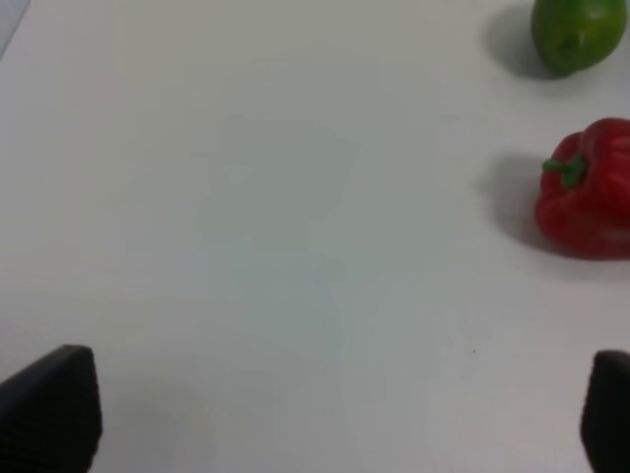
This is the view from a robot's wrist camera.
If the camera pans left, will the green lime drift toward the middle of the frame? no
To make more packing room between the gripper and the green lime, which direction should the green lime be pushed, as seen from the camera, right or left? right
